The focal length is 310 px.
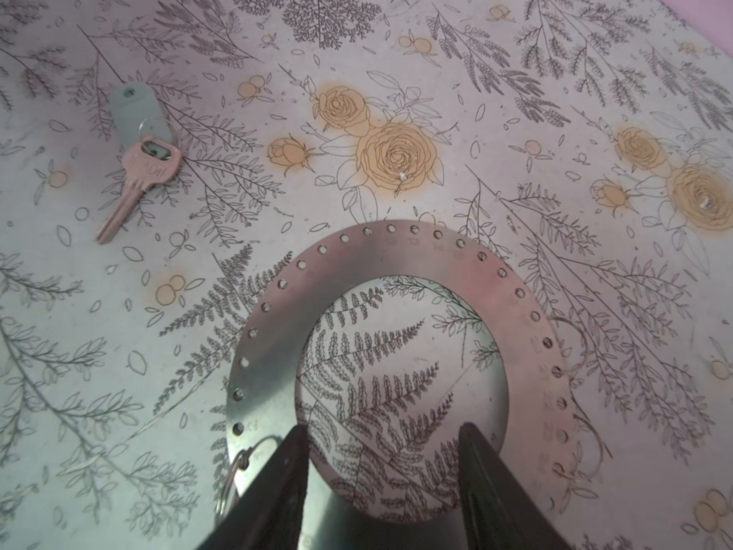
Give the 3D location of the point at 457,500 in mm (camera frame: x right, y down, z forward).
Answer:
(36, 81, 119)

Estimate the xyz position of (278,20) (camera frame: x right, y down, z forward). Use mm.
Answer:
(-53, -144, 186)

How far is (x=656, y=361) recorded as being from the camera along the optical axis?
135mm

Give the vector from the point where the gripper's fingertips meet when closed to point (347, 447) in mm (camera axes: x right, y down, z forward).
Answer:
(-12, 15, 28)

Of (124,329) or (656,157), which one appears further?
(656,157)

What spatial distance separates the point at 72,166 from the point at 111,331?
0.269ft

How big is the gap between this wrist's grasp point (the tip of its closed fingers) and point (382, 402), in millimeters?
33

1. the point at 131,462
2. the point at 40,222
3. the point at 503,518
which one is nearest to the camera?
the point at 503,518

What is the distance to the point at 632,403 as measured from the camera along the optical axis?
0.130m

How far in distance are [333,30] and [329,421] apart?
203 millimetres

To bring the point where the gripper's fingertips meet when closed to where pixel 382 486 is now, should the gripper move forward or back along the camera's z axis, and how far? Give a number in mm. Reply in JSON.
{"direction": "forward", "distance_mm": 25}

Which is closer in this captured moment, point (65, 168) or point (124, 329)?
point (124, 329)

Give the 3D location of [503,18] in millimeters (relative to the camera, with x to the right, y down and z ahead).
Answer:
(91, -158, 194)

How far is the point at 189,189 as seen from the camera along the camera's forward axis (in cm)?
15.4

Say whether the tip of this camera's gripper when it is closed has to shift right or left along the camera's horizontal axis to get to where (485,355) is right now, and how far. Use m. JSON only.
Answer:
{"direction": "right", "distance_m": 0.048}

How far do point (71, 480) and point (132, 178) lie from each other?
4.56 inches

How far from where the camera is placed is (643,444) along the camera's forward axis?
0.125 metres

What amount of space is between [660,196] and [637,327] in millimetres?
75

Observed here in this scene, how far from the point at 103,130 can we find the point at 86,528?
0.162 metres

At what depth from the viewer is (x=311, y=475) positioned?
12.0cm

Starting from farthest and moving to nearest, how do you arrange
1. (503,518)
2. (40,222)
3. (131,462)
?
1. (40,222)
2. (131,462)
3. (503,518)

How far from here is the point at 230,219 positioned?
0.150 metres

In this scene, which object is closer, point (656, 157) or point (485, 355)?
point (485, 355)

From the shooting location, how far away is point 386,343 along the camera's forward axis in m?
0.135

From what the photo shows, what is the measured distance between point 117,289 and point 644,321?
0.787ft

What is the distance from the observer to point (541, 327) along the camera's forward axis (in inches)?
5.29

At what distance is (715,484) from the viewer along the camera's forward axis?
0.398 feet
